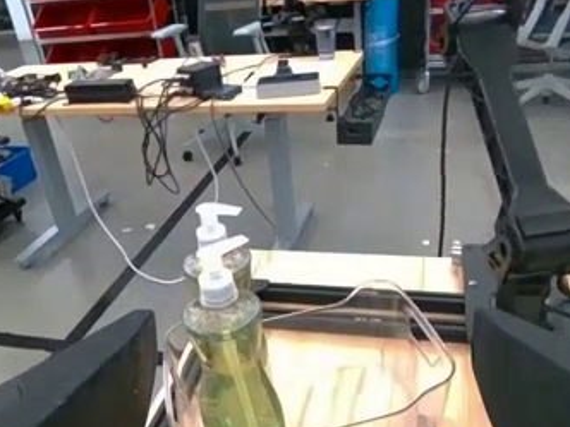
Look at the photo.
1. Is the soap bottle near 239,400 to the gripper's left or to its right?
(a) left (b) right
a
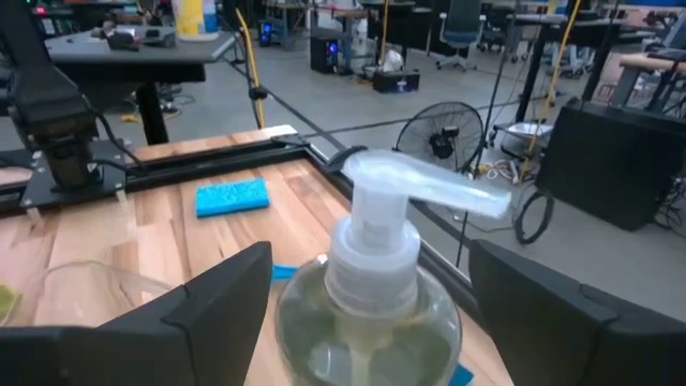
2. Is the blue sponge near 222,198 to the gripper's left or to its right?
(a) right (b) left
b
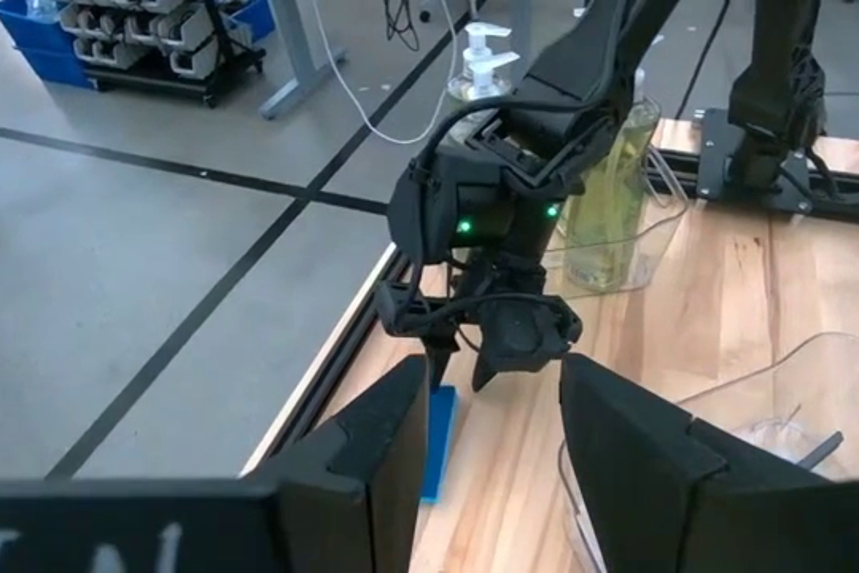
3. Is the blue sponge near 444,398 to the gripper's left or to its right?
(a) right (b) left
b
